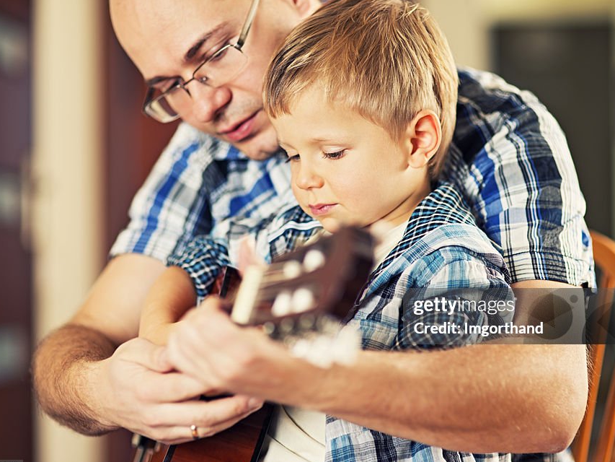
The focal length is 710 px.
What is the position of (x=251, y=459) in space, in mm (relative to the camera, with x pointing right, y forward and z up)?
(-64, 816, -261)

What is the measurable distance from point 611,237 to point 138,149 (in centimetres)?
218

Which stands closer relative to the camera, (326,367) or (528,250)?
(326,367)

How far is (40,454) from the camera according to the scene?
2472 mm

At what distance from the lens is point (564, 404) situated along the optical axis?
67 cm

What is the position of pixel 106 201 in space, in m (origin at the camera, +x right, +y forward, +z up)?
(-0.69, 2.47, 0.10)

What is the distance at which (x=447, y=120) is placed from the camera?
2.70 ft

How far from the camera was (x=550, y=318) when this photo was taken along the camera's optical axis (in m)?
0.71

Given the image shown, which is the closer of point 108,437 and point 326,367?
point 326,367

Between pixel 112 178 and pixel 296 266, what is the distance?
2.06 metres

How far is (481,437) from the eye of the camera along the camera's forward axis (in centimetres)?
63

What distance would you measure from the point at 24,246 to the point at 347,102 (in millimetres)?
1958

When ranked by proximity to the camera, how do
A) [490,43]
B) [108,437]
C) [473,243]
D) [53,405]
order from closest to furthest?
[473,243] → [53,405] → [108,437] → [490,43]

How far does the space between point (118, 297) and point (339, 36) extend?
0.57 meters

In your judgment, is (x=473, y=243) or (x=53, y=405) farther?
(x=53, y=405)

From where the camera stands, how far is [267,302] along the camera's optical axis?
0.52 m

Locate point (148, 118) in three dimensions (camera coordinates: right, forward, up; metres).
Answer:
(-0.54, 2.45, 0.38)

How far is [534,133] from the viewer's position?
2.80 ft

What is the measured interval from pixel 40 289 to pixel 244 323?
2.17 metres

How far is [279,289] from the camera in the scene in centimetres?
52

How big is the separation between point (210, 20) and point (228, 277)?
1.14 feet

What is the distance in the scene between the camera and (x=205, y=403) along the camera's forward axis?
0.72 meters

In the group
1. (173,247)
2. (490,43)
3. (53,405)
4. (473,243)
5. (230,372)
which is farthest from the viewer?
(490,43)
